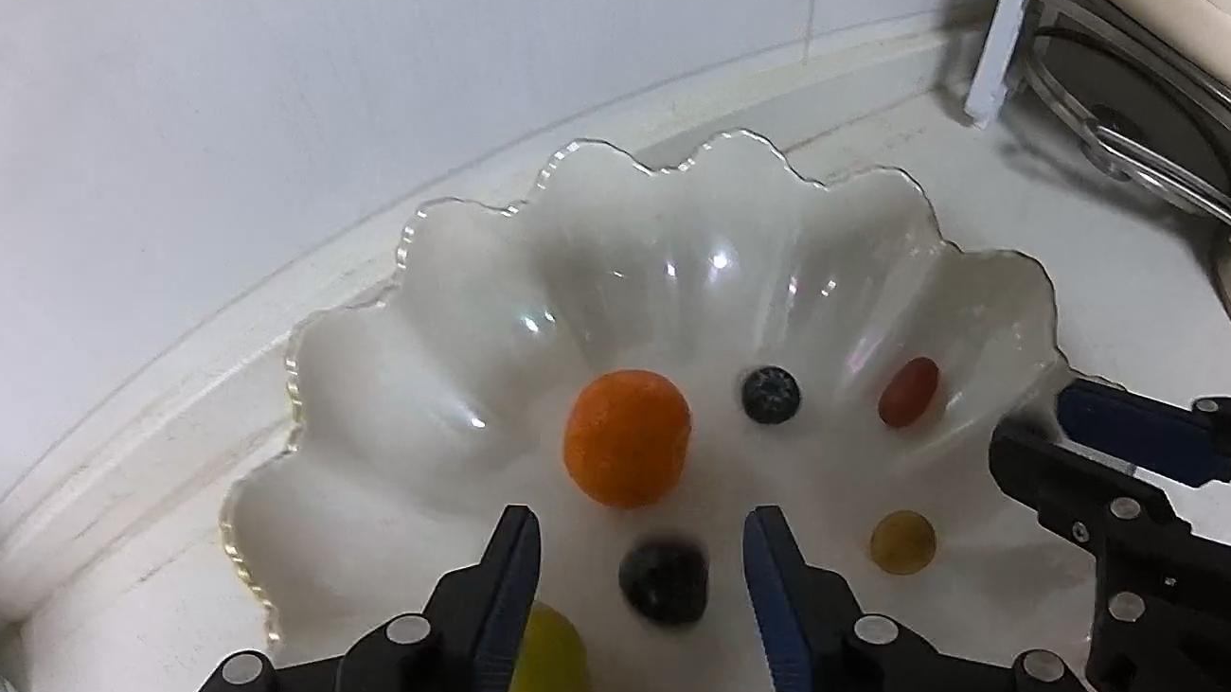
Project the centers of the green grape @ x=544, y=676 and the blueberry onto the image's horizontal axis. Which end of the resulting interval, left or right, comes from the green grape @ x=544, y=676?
left

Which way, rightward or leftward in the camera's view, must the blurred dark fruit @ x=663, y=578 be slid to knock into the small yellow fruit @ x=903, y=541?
rightward

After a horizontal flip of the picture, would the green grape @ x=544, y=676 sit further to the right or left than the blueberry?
right

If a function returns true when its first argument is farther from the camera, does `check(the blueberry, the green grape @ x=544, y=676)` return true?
yes

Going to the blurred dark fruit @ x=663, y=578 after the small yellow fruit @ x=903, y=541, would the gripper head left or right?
left

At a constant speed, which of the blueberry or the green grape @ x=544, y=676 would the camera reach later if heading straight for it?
the blueberry

